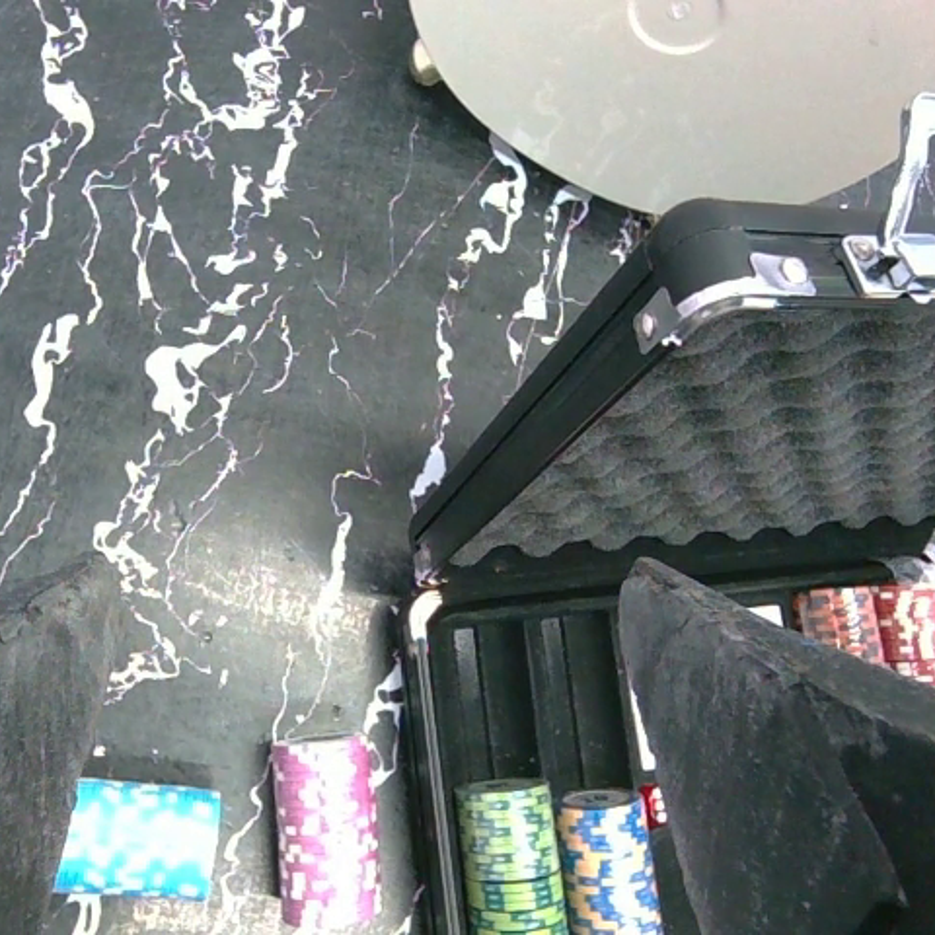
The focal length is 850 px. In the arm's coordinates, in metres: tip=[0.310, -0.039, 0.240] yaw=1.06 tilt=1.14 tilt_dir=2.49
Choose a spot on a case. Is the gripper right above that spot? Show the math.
Case: at (834, 378)
Going straight down, the gripper lands at: (215, 637)
Gap right in the picture ≈ 0.157 m
Gap up in the picture ≈ 0.070 m
Picture right, in the arm's axes = (cos(yaw), sin(yaw)) = (cos(1.06), sin(1.06)) = (0.489, 0.872)
Picture up, in the arm's axes = (-sin(yaw), cos(yaw)) = (-0.872, 0.489)
Move = gap right × picture right + gap up × picture up = 0.157 × (0.489, 0.872) + 0.070 × (-0.872, 0.489) = (0.016, 0.171) m
Target = tip + move = (0.310, -0.039) + (0.016, 0.171) = (0.326, 0.132) m
Length of the move = √(0.016² + 0.171²) = 0.172 m
Lined up (within 0.02 m)? 0.172 ≥ 0.02, so no
